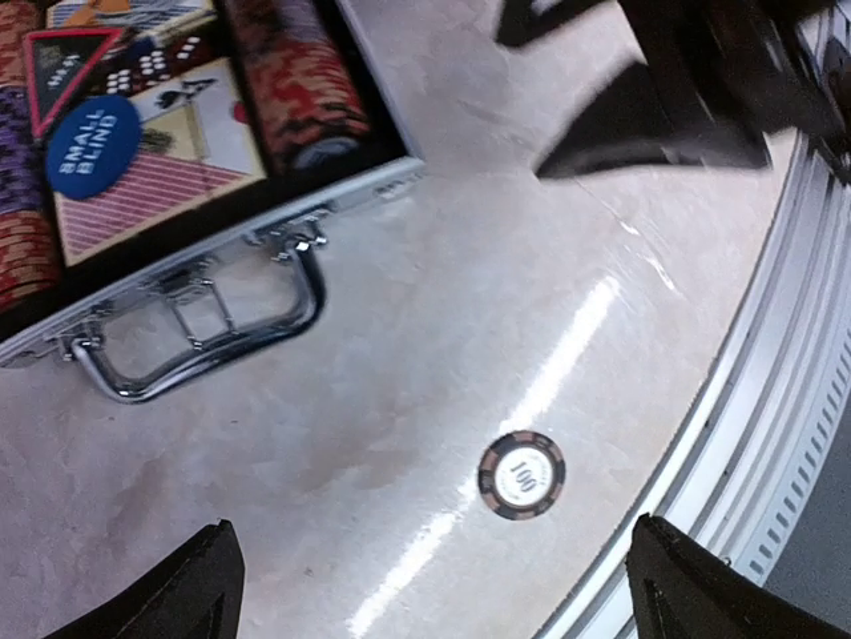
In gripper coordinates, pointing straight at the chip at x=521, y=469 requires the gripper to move down.
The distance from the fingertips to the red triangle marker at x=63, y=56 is 24.0 centimeters.
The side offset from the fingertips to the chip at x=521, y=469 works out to 4.0 centimeters right.
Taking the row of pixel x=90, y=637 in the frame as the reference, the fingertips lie above it.
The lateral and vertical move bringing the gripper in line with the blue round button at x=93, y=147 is 13.8 centimeters left and 8.5 centimeters up.
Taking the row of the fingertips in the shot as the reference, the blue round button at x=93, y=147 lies above it.
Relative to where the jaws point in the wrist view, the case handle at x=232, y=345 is 0.3 centimeters up.
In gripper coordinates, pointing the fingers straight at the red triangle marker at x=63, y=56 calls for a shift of 16.3 centimeters left and 13.1 centimeters up.
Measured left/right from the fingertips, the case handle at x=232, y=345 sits 7.6 centimeters left.
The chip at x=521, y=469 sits 19.5 centimeters from the camera.
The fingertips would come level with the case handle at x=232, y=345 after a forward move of 8.8 centimeters.
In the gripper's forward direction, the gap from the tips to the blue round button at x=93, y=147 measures 10.4 centimeters.
